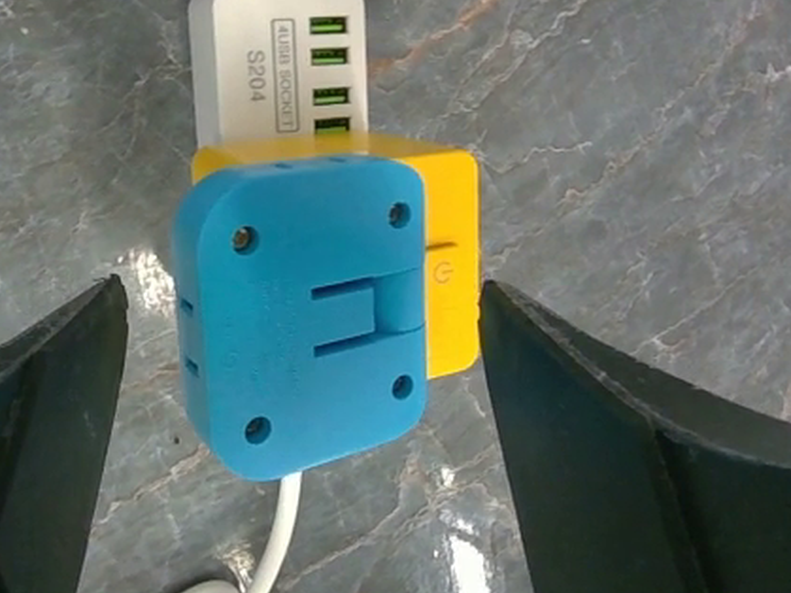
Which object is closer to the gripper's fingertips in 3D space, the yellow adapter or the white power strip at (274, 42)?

yellow adapter

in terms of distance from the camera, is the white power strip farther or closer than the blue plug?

farther

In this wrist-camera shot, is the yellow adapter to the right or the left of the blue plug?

right

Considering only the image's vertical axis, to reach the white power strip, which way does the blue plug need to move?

up

